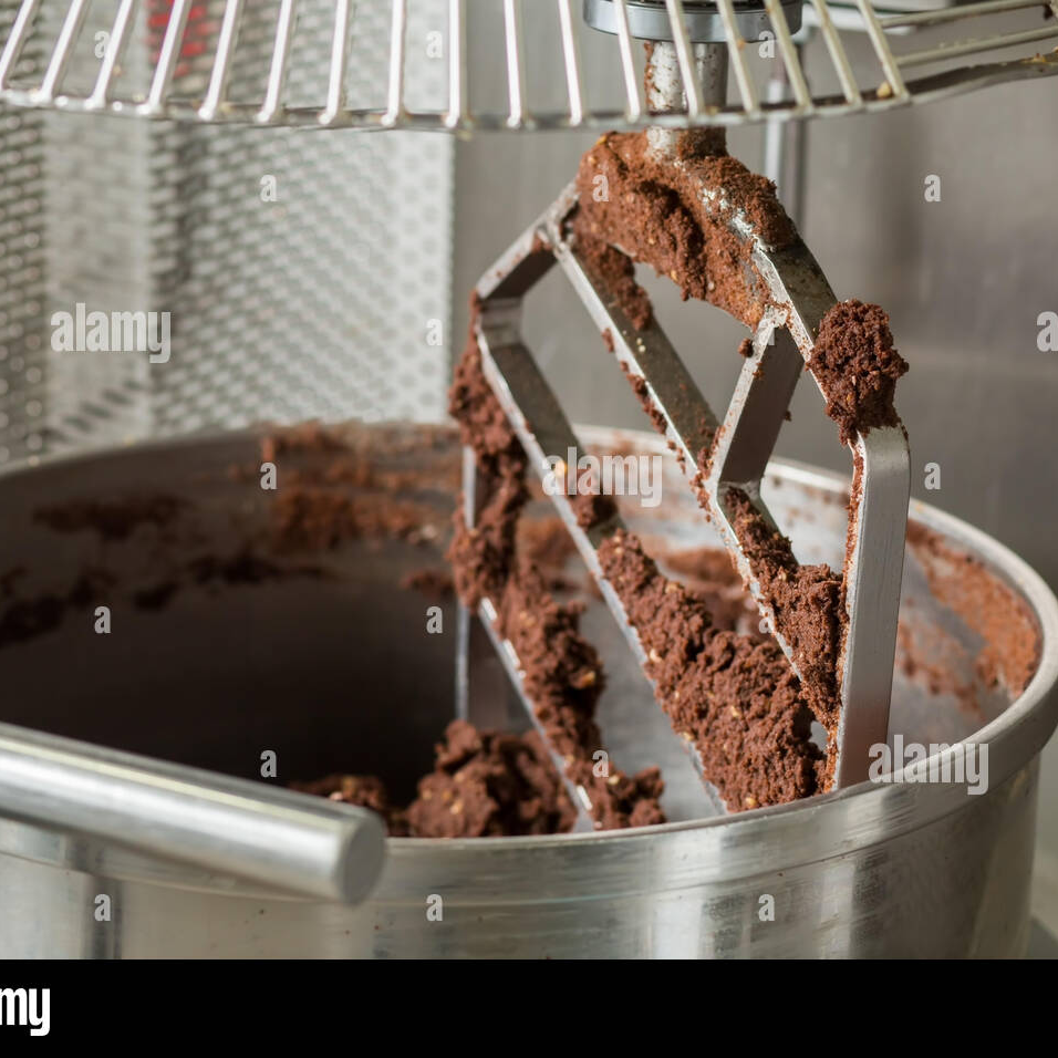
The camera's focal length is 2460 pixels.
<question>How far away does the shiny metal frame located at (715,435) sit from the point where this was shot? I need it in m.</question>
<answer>The shiny metal frame located at (715,435) sits about 1.08 m away.</answer>
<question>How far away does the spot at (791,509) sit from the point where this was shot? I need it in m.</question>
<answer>The spot at (791,509) sits about 1.30 m away.</answer>
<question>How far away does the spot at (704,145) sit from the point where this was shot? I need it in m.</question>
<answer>The spot at (704,145) sits about 1.04 m away.</answer>
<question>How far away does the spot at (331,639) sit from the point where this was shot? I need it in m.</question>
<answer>The spot at (331,639) sits about 1.43 m away.</answer>
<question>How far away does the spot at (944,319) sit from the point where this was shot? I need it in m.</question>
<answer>The spot at (944,319) sits about 1.43 m away.</answer>
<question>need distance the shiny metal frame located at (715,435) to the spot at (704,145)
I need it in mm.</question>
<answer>Roughly 128 mm in a straight line.</answer>
